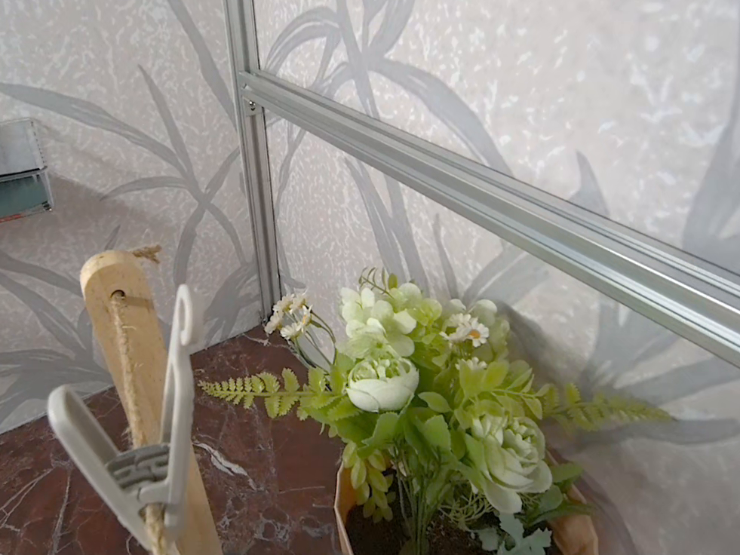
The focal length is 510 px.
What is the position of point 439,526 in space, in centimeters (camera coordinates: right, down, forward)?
(5.9, 21.6, 48.6)

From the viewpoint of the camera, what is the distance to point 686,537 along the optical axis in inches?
16.47

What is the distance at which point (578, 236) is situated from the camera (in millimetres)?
369

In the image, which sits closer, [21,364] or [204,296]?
[21,364]

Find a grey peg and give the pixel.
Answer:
[142,458]

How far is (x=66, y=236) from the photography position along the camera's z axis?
68.1cm

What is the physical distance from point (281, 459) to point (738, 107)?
573 mm

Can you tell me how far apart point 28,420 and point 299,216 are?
551 millimetres

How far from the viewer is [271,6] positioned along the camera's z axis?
0.651 metres

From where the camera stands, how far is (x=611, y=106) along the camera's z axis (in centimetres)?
36.0

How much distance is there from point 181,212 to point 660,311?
2.150 ft

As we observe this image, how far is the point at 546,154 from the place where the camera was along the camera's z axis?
40.8 centimetres

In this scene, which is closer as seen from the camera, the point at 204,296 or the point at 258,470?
the point at 258,470

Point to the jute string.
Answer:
(158,550)

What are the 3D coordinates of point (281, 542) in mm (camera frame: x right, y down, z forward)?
(-107, 290, 583)

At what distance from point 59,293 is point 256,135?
1.242 feet

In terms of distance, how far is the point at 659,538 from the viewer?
43.8 centimetres

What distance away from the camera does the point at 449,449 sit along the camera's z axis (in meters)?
0.349

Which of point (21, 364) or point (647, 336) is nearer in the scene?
point (647, 336)
